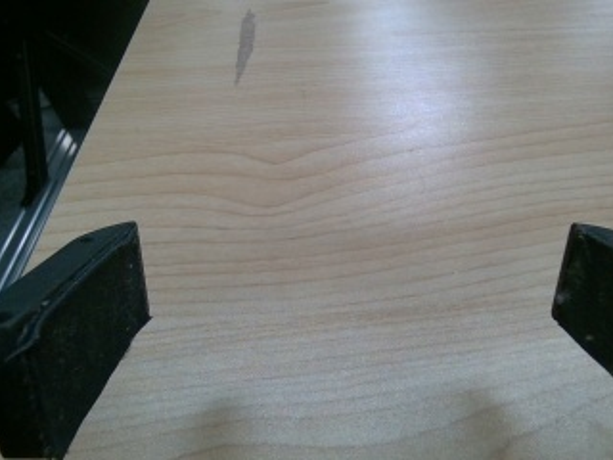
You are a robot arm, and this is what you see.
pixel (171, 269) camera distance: 0.162 m
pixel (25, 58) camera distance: 1.088 m
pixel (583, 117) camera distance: 0.202 m
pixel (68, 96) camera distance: 1.290 m
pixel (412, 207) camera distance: 0.173 m
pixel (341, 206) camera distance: 0.177 m
